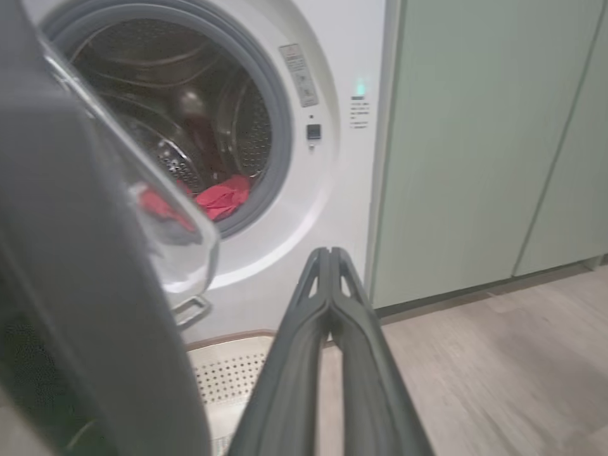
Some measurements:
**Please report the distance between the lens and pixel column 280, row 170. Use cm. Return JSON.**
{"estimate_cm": 50.7}

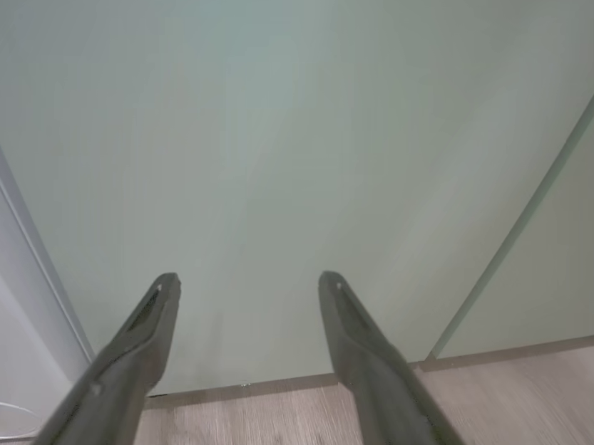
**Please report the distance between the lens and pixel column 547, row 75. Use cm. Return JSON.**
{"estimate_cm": 27.6}

